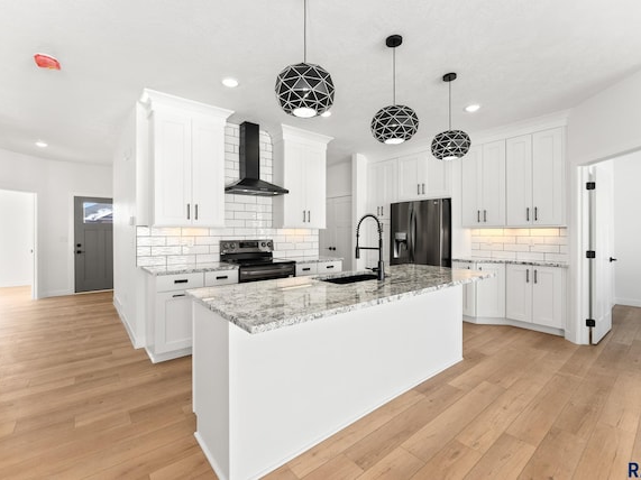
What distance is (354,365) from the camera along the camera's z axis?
2068 mm

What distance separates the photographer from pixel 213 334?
167cm

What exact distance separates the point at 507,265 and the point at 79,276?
813 centimetres

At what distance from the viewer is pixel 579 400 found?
2381 mm

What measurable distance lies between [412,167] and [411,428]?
3.98 meters

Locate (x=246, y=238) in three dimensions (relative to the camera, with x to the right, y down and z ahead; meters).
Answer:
(-1.03, -0.02, 4.26)

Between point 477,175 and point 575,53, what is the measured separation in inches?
80.1

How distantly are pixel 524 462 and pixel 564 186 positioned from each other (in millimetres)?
3285

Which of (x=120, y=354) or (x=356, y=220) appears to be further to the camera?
(x=356, y=220)

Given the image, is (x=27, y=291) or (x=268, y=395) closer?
(x=268, y=395)

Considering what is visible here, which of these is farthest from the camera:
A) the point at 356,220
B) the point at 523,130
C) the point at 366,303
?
the point at 356,220

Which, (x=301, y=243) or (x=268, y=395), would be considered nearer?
(x=268, y=395)

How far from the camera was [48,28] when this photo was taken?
2.19 m

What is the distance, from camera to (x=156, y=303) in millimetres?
3027

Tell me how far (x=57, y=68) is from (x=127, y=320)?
2888 mm

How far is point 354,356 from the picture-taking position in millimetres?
2064

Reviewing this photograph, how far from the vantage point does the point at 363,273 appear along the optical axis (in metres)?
2.77

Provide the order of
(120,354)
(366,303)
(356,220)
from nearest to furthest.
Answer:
(366,303) < (120,354) < (356,220)

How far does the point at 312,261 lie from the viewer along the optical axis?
4257 mm

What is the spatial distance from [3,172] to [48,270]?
200cm

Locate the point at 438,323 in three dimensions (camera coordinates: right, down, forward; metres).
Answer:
(1.06, 0.75, 2.77)

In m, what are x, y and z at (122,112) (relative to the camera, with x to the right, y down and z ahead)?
(-2.42, -1.56, 3.76)

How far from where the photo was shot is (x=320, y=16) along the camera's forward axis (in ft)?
6.83
